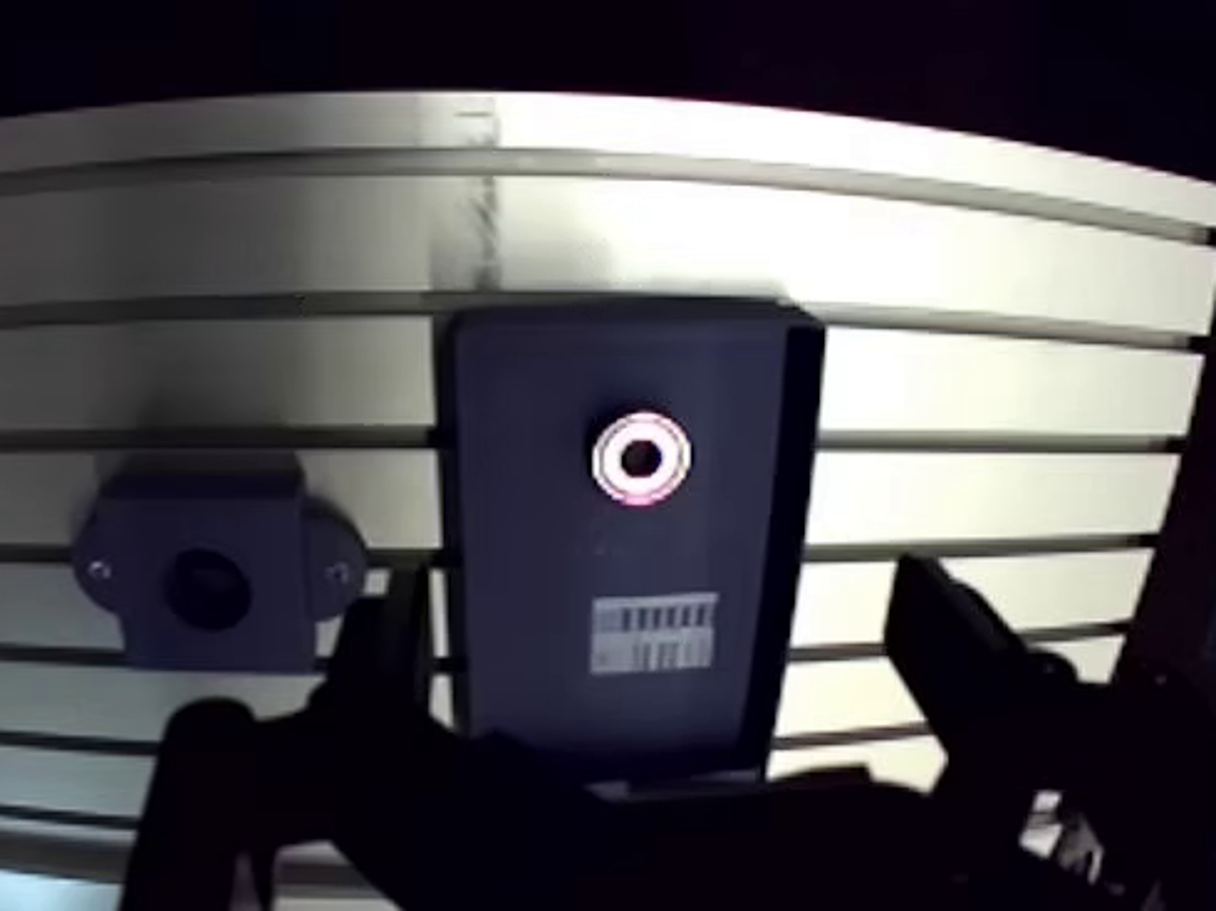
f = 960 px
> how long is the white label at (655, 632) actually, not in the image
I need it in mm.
51 millimetres.
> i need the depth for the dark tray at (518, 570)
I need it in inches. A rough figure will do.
14 inches.
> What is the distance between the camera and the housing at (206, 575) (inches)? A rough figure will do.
14 inches.
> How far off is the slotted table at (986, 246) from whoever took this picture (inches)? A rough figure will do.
13 inches.
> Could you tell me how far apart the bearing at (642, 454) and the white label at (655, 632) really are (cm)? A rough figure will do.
8 centimetres.
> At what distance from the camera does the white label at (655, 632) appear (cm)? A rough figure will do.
38 centimetres.
